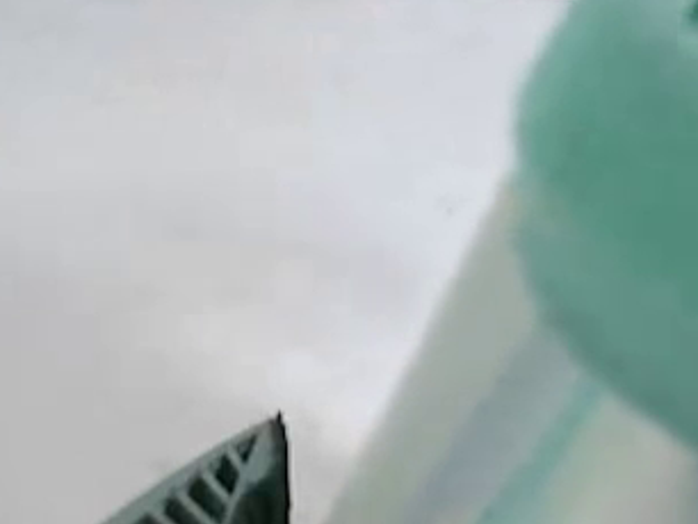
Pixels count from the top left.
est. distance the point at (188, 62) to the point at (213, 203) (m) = 0.067
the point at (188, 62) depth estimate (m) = 0.355
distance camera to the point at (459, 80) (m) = 0.369
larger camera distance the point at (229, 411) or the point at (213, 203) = point at (213, 203)
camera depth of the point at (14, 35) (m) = 0.352
